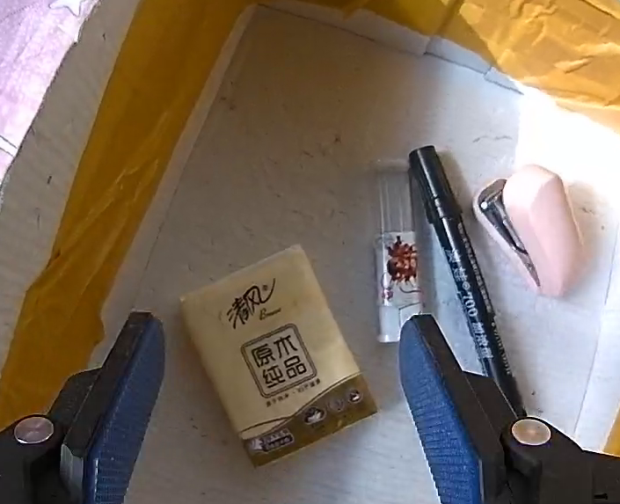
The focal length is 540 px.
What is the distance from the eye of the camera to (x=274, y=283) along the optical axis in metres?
0.208

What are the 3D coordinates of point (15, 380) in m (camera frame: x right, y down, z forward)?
(-0.087, 0.041, 0.143)

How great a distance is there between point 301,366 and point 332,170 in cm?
9.1

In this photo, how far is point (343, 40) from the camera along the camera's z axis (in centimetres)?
25.4

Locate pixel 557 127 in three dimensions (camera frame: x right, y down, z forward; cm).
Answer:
(12.9, -6.1, 25.5)

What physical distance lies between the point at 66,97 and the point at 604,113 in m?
0.249

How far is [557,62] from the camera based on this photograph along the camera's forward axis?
0.225 metres

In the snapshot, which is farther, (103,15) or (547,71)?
(547,71)

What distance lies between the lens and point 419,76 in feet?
0.832

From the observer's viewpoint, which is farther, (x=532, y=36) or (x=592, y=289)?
(x=592, y=289)

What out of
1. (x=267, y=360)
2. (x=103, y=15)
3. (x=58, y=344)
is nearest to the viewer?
(x=103, y=15)

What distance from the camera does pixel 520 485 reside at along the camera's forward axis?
7.1cm

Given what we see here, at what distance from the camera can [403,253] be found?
0.229m

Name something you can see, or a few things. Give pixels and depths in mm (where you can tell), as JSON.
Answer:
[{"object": "white cardboard box", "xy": [40, 166], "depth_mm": 127}, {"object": "pink stapler", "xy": [545, 223], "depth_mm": 209}, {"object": "tissue pack", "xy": [277, 355], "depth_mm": 203}, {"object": "small clear tube", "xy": [396, 254]}, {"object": "black marker", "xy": [462, 272], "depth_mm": 228}]

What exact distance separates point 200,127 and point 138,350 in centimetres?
15.8

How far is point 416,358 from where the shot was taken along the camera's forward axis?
4.28 inches

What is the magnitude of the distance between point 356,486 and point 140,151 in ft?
0.540

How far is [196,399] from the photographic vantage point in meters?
0.222
